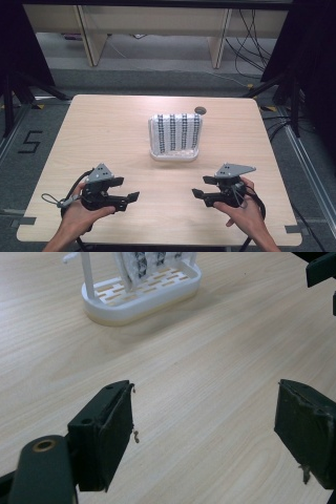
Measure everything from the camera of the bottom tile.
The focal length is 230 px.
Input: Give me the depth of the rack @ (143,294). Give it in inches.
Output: Approx. 11.5 in
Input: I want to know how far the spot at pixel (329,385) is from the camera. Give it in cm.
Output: Approx. 26.4 cm
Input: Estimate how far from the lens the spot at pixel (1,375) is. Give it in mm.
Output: Approx. 214 mm
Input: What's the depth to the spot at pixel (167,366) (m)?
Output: Approx. 0.245 m
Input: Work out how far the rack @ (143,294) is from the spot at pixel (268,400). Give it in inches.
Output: Approx. 7.8 in
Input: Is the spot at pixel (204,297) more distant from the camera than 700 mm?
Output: No
